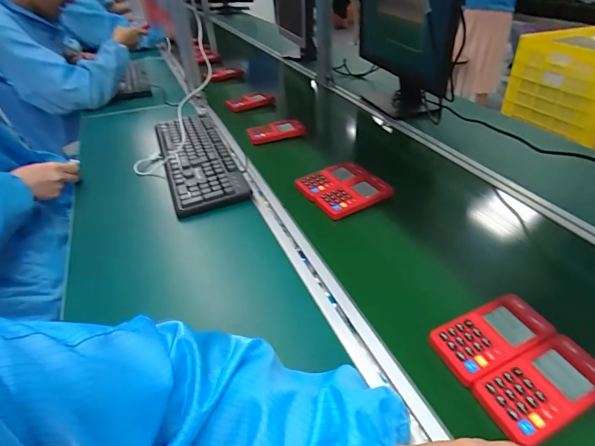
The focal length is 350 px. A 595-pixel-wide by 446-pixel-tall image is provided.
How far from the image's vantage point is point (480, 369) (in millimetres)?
362

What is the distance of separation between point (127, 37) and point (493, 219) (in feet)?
4.57

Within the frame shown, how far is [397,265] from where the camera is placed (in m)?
1.27

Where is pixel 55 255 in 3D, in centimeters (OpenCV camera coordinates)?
(-47.2, 6.4, 75.5)

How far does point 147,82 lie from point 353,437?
4.989ft

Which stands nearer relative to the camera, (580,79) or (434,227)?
(434,227)

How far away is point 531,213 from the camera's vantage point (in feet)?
2.55

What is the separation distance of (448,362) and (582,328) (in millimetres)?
688

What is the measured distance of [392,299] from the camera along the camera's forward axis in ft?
4.37

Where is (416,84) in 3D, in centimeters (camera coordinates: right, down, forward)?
(34.5, -40.1, 99.5)

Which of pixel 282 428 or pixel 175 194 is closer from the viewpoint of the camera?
pixel 282 428

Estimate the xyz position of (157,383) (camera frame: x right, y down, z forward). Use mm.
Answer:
(-102, 119, 275)

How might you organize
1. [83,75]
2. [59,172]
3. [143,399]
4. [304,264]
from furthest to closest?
[83,75]
[59,172]
[304,264]
[143,399]

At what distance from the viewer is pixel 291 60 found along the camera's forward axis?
67.95 inches

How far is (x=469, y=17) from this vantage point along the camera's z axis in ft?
7.40

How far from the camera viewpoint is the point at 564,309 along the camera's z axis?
2.692 feet

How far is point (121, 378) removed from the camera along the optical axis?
264 millimetres

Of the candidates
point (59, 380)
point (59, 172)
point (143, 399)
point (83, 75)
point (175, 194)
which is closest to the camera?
point (59, 380)

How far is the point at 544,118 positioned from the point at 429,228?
2.881ft

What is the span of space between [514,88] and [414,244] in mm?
972

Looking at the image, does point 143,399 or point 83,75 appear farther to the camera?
point 83,75

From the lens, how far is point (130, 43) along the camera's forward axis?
4.571 feet

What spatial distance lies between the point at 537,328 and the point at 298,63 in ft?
5.24
